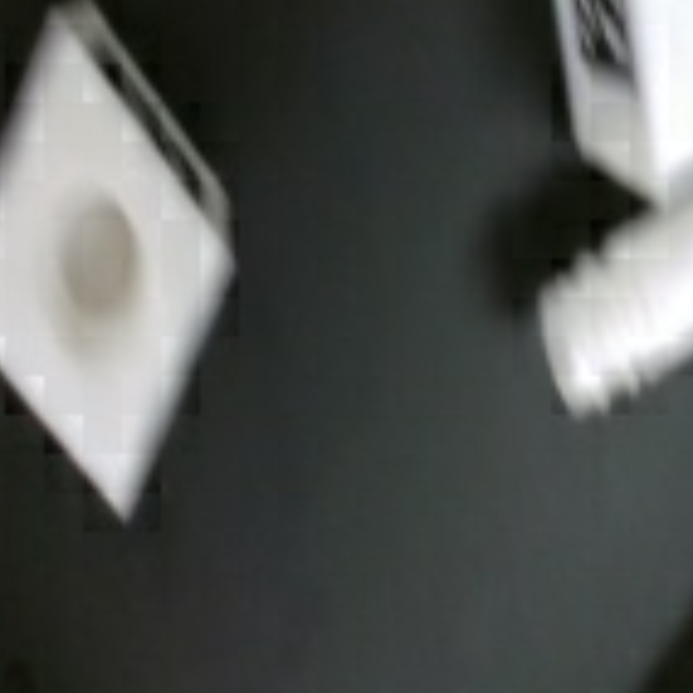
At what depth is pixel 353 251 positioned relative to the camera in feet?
0.52

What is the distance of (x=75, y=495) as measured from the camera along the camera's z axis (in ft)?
0.51

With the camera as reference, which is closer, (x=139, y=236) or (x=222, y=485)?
(x=139, y=236)

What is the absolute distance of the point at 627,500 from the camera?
0.18 meters

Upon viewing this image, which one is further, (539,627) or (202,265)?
(539,627)

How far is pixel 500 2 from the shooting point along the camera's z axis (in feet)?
0.51

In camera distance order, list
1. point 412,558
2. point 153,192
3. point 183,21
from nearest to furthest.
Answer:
point 153,192
point 183,21
point 412,558

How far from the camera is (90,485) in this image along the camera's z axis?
155 millimetres

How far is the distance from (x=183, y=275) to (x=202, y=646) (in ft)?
0.20

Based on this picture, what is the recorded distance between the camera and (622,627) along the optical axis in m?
0.18

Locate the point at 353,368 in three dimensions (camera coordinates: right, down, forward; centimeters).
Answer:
(0.2, 0.3, 16.1)

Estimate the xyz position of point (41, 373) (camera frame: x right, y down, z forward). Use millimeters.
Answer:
(-49, 2, 122)

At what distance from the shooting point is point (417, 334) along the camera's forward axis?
0.534 ft

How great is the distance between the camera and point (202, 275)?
12.4cm

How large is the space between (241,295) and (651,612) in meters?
0.10

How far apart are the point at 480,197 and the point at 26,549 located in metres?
0.10

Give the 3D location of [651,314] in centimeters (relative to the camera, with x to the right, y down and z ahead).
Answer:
(5.8, -0.3, 15.0)

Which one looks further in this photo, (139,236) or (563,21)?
(563,21)

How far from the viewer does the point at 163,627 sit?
0.534ft

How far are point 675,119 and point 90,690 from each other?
0.426 ft

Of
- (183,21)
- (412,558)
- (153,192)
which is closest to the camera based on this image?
(153,192)

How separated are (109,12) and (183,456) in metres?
0.05
